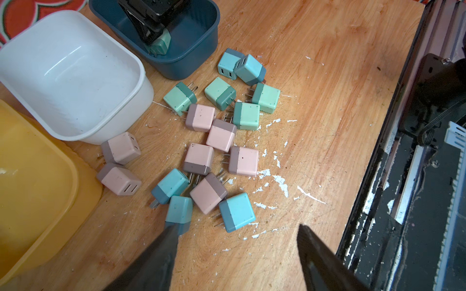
How far to the left or right of where the gripper is pointing is the mint green plug near (246, 110)? Use a full sentence. The lateral move that lines the hand up with the mint green plug near (246, 110) is 2.0 cm right.
How far to the left or right of where the gripper is pointing is the dark blue plastic bin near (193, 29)? Use a full sentence. The lateral move that lines the hand up with the dark blue plastic bin is 9.6 cm left.
Would moving the gripper 10 cm in its pointing direction leave it still before the mint green plug near (246, 110)? Return a boolean. True
How far forward until the jaws are level with the dark blue plastic bin? Use a full sentence. The approach-axis offset between the TCP and the dark blue plastic bin is 37.5 cm.
